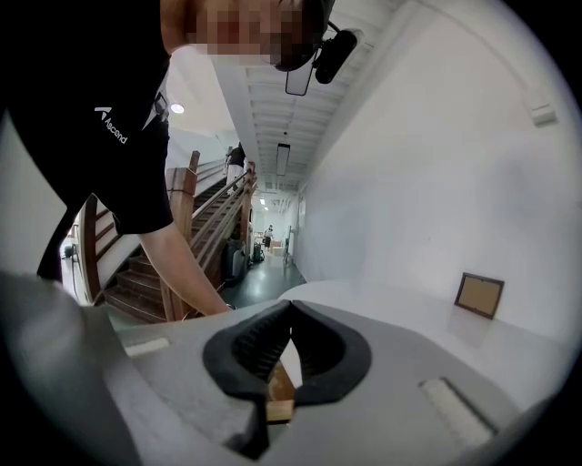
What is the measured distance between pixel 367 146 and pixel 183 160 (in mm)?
3836

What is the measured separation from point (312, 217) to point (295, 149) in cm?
155.2

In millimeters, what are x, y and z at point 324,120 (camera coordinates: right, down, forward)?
(519, -1755, 1788)

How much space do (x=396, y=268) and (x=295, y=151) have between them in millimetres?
3007

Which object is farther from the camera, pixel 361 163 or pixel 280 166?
pixel 280 166

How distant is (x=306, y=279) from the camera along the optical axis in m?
2.572

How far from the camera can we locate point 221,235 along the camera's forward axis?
6.988ft

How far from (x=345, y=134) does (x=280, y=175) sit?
246.7 cm

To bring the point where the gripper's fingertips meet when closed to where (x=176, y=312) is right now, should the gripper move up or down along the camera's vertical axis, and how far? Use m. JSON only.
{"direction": "down", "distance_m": 0.584}

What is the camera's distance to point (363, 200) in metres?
1.011

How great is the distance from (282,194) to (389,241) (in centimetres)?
399.6

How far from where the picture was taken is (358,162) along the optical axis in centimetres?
106.8

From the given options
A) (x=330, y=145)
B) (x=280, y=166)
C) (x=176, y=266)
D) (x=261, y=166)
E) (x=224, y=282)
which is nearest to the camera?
(x=176, y=266)

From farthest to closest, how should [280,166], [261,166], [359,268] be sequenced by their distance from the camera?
[261,166], [280,166], [359,268]

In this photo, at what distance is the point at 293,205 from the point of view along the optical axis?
4.324 metres

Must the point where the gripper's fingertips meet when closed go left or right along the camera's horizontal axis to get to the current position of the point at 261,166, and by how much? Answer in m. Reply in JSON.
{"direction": "left", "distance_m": 0.830}

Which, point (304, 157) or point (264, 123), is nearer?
point (264, 123)

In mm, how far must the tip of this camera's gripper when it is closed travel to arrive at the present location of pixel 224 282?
2618

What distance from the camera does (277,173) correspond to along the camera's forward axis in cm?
335.4

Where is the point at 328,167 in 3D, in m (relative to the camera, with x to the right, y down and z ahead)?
(0.542, -0.926, 1.844)

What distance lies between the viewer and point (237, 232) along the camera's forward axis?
294.5 cm

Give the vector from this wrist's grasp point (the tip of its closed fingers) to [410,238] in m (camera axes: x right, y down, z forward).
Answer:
(0.596, -0.020, 0.447)

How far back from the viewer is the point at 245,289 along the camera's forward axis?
2.270 m

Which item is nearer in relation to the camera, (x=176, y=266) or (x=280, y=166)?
(x=176, y=266)

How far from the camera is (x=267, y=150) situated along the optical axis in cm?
285.7

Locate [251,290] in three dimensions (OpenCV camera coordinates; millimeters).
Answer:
(-695, 1028, 2256)

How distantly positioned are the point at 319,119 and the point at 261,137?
3.965 feet
